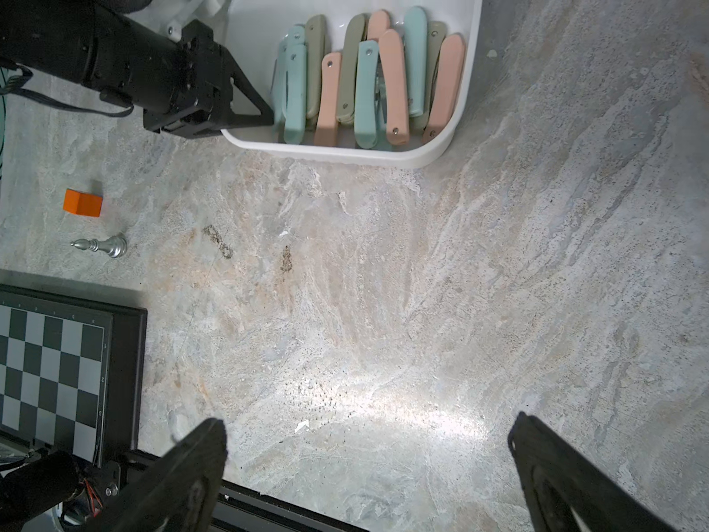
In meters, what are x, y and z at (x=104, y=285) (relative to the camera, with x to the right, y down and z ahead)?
(-0.345, 0.025, 0.421)

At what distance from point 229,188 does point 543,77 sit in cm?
33.2

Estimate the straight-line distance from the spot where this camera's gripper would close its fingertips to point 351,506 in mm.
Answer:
293

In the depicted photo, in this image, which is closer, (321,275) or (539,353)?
(539,353)

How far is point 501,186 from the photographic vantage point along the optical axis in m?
0.272

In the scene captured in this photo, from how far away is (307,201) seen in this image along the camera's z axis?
1.061 ft

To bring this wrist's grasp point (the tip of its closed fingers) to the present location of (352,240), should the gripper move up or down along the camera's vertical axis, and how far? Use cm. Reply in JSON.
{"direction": "up", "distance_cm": 7.5}

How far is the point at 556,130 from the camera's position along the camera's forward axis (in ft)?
0.841

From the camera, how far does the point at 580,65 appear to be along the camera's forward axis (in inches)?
9.79

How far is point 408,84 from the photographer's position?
284 millimetres

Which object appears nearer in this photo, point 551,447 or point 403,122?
point 551,447

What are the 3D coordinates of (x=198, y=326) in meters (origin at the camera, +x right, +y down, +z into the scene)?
(-0.193, 0.070, 0.375)

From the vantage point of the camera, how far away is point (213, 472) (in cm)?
9.1

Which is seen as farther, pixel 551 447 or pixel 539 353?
pixel 539 353

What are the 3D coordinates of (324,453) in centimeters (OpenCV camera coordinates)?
(-3.3, 19.0, 32.9)

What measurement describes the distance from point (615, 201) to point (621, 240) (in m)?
0.032

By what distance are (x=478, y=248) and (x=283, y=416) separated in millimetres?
271

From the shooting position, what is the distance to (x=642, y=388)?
9.56 inches

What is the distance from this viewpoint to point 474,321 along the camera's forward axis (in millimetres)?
281

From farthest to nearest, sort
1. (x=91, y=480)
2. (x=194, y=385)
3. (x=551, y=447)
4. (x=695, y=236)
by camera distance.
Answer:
(x=91, y=480) > (x=194, y=385) > (x=695, y=236) > (x=551, y=447)

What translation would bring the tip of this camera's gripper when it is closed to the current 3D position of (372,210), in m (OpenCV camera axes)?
(0.015, -0.103, 0.210)

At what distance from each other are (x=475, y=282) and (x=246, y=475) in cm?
33.4

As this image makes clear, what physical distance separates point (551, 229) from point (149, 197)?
463 millimetres

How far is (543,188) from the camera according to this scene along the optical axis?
0.859 feet

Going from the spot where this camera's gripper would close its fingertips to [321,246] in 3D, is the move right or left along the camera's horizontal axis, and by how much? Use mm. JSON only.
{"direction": "left", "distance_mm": 38}

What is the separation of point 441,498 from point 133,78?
17.23 inches

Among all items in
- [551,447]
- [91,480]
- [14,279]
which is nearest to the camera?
[551,447]
